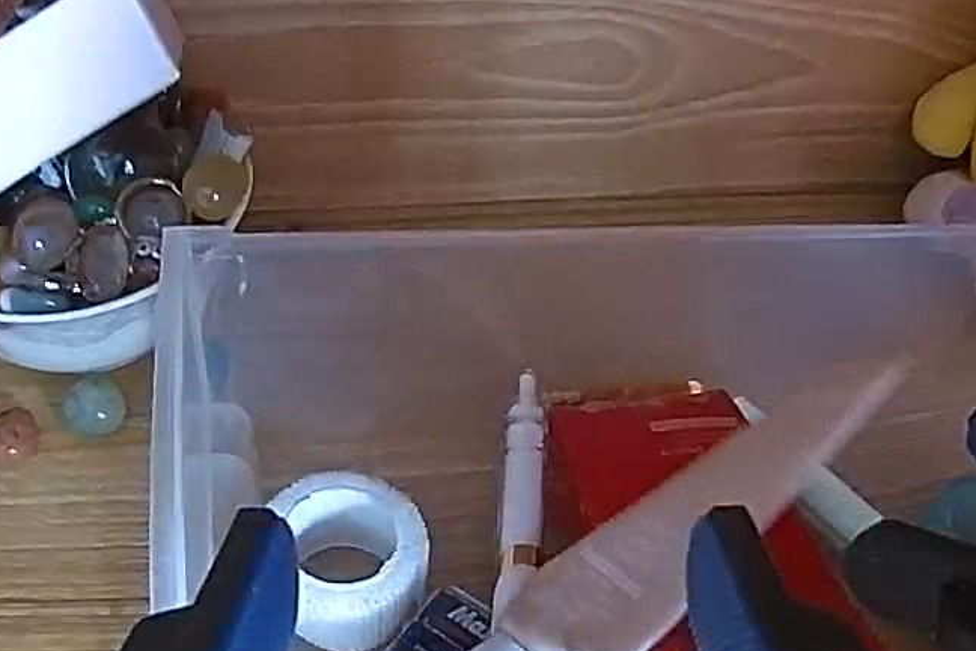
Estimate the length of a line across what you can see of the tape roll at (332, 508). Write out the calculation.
Actual span ≈ 4.2 cm
Opposite edges: (338, 471), (376, 647)
Span in pixels = √((376 - 338)² + (647 - 471)²) = 180 px
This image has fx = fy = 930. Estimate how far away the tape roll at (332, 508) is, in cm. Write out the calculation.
Depth = focal length × actual span / span in pixels = 930 × 4.2 / 180 = 21.7 cm
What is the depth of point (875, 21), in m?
0.35
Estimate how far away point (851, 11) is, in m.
0.34
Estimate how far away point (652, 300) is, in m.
0.24
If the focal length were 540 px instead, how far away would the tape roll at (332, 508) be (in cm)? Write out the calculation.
Depth = focal length × actual span / span in pixels = 540 × 4.2 / 180 = 12.6 cm
